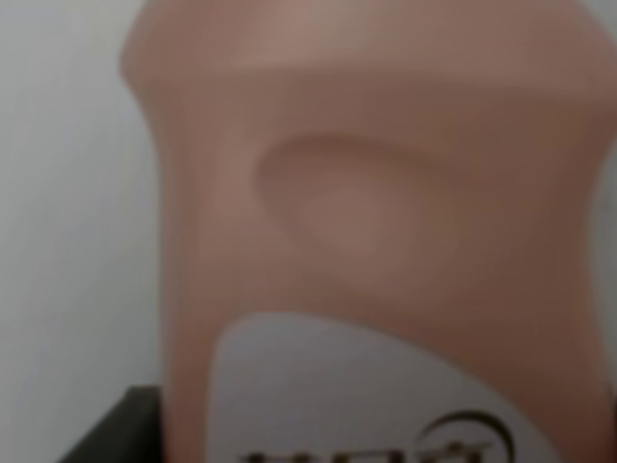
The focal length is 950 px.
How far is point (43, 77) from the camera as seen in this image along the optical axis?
11.4 cm

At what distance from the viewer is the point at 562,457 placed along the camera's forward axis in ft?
0.310

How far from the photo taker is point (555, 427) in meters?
0.094

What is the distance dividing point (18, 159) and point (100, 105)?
12 mm

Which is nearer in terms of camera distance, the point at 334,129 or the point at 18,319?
the point at 334,129

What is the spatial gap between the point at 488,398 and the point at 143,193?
0.052 m

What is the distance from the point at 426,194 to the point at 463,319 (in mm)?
12

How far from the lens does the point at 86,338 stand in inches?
5.06

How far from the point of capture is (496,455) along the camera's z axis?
0.091 metres

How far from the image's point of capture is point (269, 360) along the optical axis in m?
0.089

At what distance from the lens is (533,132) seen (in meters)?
0.088

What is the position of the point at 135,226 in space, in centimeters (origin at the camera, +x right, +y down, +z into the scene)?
(-2.2, -0.1, 12.2)

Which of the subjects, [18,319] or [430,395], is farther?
[18,319]

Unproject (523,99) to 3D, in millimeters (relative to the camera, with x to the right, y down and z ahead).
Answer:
(20, -12, 87)

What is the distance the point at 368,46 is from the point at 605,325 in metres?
0.063

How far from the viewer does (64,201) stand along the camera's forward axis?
121 mm

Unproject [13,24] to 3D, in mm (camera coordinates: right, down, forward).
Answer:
(-34, -24, 112)

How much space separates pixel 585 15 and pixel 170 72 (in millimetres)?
47

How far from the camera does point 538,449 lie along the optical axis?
0.093m
